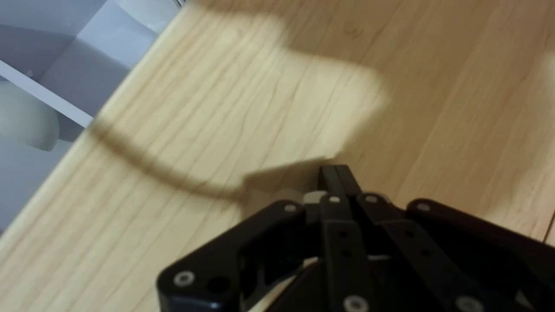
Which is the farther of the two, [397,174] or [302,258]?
[397,174]

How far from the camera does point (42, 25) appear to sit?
0.580 metres

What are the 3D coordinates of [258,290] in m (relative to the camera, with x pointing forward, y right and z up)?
(0.104, -0.007, -0.044)

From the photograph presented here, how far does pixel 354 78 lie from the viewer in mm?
186

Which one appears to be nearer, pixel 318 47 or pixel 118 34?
pixel 318 47

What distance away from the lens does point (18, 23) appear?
0.545 metres

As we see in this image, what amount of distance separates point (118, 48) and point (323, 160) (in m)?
0.623

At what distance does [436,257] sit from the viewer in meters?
0.086

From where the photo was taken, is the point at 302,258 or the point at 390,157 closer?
the point at 302,258

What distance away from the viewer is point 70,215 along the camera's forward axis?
0.164 meters

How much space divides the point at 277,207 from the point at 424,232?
0.165 feet

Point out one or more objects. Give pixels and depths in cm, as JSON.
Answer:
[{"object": "rounded white bowl", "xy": [26, 114], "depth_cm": 54.3}, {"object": "white shelf", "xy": [45, 95], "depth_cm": 40.9}]

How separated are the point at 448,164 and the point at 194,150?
14.5cm

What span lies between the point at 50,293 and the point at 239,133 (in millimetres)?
125

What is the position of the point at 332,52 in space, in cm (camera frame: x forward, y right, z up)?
(18.7, 3.1, 6.1)

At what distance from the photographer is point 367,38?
190 mm

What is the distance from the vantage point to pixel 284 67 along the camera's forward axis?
18.3 cm

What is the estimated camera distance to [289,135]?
0.179m
